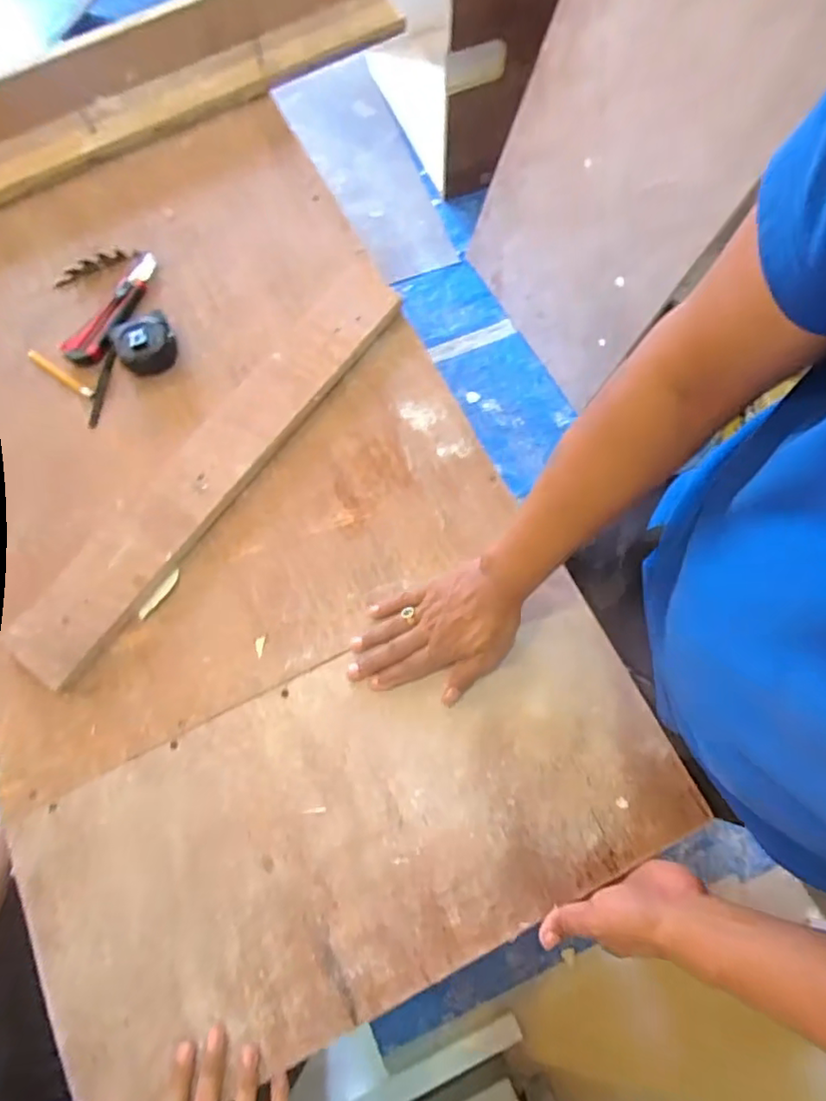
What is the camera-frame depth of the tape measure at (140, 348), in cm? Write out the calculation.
Edge pixels: (133, 317), (158, 375)
Actual span parallel to the image plane ≈ 7.6 cm
Span in the image = √((158 - 133)² + (375 - 317)²) = 63 px
Focal length ≈ 580 px
Distance = focal length × actual span / span in the image = 580 × 7.6 / 63 = 70.0 cm
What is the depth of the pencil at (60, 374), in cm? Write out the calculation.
Edge pixels: (27, 352), (91, 396)
Actual span parallel to the image plane ≈ 9.5 cm
Span in the image = √((91 - 27)² + (396 - 352)²) = 78 px
Distance = focal length × actual span / span in the image = 580 × 9.5 / 78 = 70.6 cm
